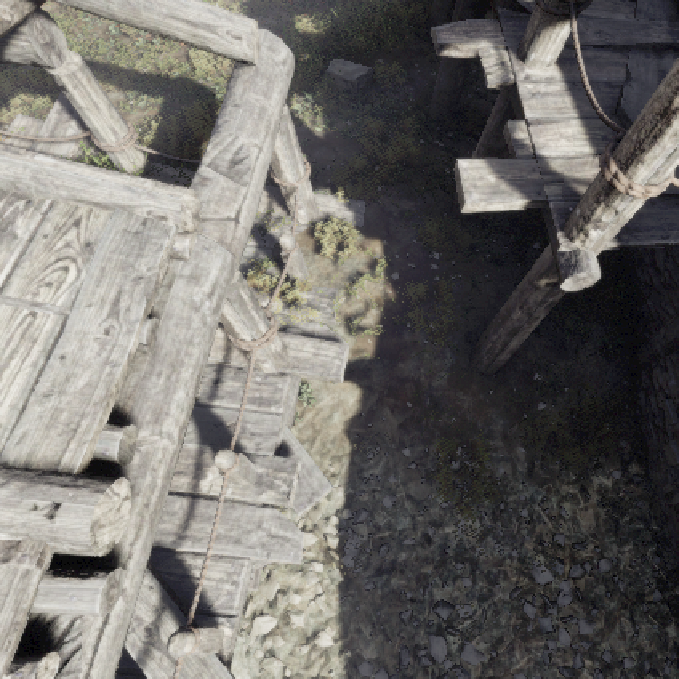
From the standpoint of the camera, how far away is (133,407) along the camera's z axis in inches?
140

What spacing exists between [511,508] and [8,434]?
5.55m

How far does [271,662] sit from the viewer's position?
19.2 ft

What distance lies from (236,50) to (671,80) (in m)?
4.01

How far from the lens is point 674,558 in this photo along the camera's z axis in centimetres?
625

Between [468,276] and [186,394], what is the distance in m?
4.47

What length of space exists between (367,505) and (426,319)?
253 cm

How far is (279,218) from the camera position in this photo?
7568 millimetres

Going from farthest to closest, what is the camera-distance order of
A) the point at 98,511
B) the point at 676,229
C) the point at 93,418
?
1. the point at 676,229
2. the point at 93,418
3. the point at 98,511

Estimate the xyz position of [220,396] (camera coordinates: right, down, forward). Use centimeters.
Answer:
(-134, 67, 616)

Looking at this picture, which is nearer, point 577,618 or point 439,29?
point 439,29

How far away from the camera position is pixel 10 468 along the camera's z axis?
2984 mm

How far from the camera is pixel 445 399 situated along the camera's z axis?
21.9 feet

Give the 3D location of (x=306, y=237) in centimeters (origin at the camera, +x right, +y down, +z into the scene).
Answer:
(-42, -143, 742)

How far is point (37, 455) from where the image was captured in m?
3.07

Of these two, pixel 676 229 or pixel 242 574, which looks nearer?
pixel 676 229

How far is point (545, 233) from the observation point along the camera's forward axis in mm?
7279

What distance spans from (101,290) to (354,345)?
3683mm

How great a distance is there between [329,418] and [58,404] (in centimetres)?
392

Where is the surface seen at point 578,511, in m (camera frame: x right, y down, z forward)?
(3.24, 2.33, 6.50)

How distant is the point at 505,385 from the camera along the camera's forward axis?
666 centimetres

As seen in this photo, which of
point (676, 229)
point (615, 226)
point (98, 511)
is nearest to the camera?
point (98, 511)

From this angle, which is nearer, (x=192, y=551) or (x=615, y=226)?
(x=615, y=226)
